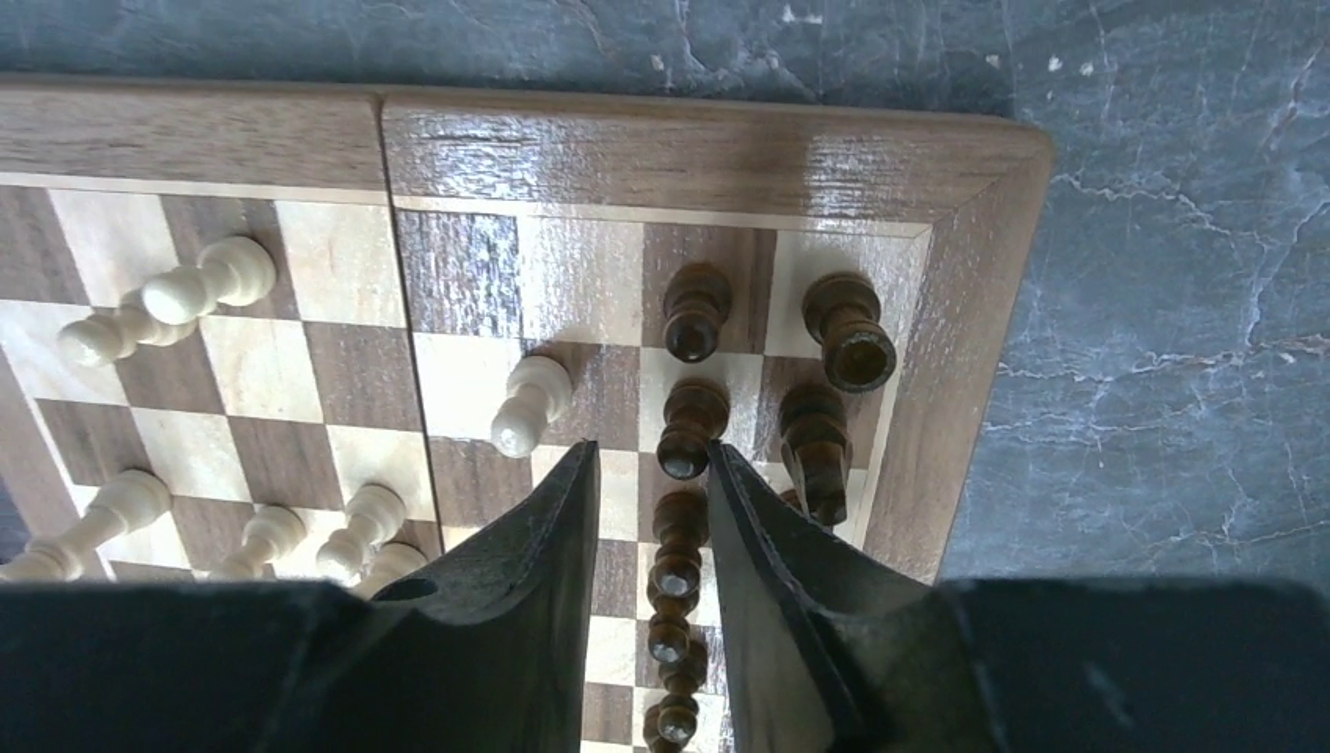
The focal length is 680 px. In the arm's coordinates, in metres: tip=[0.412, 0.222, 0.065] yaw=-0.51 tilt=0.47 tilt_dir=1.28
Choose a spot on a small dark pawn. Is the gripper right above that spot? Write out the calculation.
Small dark pawn: at (695, 403)
Spot straight below the gripper: (653, 456)
Offset right in the picture ≈ 0.009 m
Offset up in the picture ≈ 0.005 m
Picture right, in the arm's axes = (cos(yaw), sin(yaw)) = (cos(-0.51), sin(-0.51)) = (0.873, -0.488)
Picture up, in the arm's axes = (-sin(yaw), cos(yaw)) = (0.488, 0.873)
Move = offset right · picture right + offset up · picture up = 0.009 · (0.873, -0.488) + 0.005 · (0.488, 0.873) = (0.010, 0.000) m
Goal = tip + move = (0.412, 0.222) + (0.010, 0.000) = (0.422, 0.222) m
Length of the move = √(0.010² + 0.000²) = 0.010 m
Lined up (within 0.02 m)? 0.010 < 0.02, so yes
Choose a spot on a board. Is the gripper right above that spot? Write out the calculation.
Board: at (477, 220)
Spot straight below the gripper: (653, 456)
Offset right in the picture ≈ -0.042 m
Offset up in the picture ≈ 0.047 m
Picture right, in the arm's axes = (cos(yaw), sin(yaw)) = (cos(-0.51), sin(-0.51)) = (0.873, -0.488)
Picture up, in the arm's axes = (-sin(yaw), cos(yaw)) = (0.488, 0.873)
Move = offset right · picture right + offset up · picture up = -0.042 · (0.873, -0.488) + 0.047 · (0.488, 0.873) = (-0.014, 0.062) m
Goal = tip + move = (0.412, 0.222) + (-0.014, 0.062) = (0.398, 0.284) m
Length of the move = √((-0.014)² + 0.062²) = 0.064 m
Lined up (within 0.02 m)? 0.064 ≥ 0.02, so no
